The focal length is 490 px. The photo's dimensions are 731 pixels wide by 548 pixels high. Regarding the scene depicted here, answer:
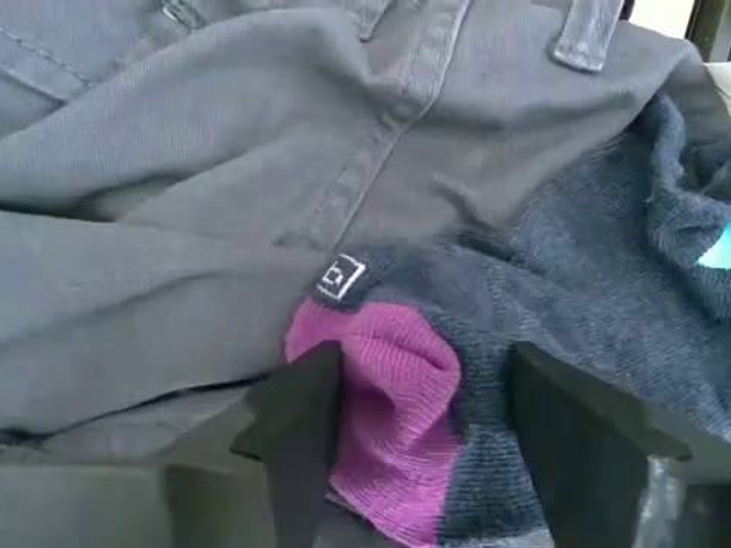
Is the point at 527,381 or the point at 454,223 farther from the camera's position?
the point at 454,223

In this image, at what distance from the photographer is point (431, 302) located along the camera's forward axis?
0.115 m

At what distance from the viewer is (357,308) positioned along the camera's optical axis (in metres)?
0.115

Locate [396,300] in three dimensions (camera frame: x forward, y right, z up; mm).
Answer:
(113, 7, -6)

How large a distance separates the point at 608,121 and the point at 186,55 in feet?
0.409

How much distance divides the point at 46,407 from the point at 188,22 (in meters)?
0.112

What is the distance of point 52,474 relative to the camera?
34 mm

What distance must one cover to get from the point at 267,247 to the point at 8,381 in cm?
7.8

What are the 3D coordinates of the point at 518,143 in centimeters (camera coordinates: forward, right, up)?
(15.3, 4.8, 4.0)

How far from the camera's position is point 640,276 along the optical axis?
0.457 ft

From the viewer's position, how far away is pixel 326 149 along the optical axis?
0.141 metres

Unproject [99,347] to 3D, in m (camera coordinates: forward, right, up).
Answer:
(0.130, -0.071, -0.020)

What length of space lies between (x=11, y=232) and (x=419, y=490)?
113 millimetres

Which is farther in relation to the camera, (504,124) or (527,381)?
(504,124)

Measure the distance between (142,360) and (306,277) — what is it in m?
0.050

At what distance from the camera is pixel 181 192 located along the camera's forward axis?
0.126 meters

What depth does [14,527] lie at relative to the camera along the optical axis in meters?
0.035

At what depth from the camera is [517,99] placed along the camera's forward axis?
0.484 ft

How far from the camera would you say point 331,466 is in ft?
0.334

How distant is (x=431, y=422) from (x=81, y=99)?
11.0 cm
